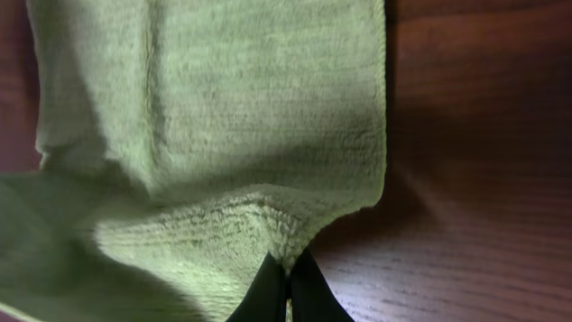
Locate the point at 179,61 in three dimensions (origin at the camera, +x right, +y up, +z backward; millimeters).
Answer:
(-63, 59, -173)

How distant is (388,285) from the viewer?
0.14 m

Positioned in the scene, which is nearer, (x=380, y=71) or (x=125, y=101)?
(x=380, y=71)

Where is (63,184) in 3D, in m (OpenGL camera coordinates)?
(-0.170, -0.018, -0.221)

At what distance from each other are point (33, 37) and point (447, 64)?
33.7cm

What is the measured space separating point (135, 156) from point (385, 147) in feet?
0.52

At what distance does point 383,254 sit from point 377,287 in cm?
1.6

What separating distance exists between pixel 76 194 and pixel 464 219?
0.821 feet

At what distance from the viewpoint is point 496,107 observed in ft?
0.37

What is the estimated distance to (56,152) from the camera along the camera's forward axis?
0.23 m

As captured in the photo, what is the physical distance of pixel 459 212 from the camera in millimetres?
121

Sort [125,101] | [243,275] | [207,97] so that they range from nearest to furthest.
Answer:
[243,275]
[207,97]
[125,101]

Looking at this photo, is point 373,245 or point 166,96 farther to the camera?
point 166,96

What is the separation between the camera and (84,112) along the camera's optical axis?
21.8 cm

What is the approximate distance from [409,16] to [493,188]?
0.08m

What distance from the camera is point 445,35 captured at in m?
0.12

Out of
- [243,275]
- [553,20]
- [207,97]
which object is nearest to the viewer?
[553,20]

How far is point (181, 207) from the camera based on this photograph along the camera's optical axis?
169 mm

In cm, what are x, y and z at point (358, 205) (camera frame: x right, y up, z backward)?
(3.3, -2.0, -13.5)

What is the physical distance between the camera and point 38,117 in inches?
10.49

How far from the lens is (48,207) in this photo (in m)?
0.21
